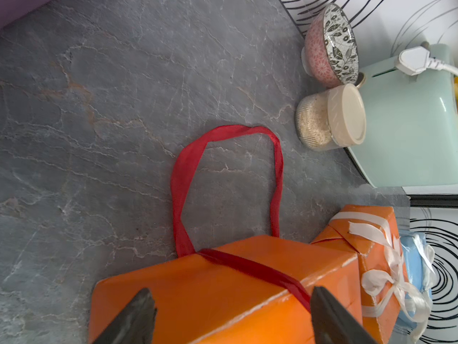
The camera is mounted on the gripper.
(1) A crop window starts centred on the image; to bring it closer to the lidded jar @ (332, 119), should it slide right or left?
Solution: right
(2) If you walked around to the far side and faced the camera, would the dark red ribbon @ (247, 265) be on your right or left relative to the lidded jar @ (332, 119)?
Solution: right
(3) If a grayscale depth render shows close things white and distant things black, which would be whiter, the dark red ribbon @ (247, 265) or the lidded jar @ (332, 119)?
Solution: the dark red ribbon
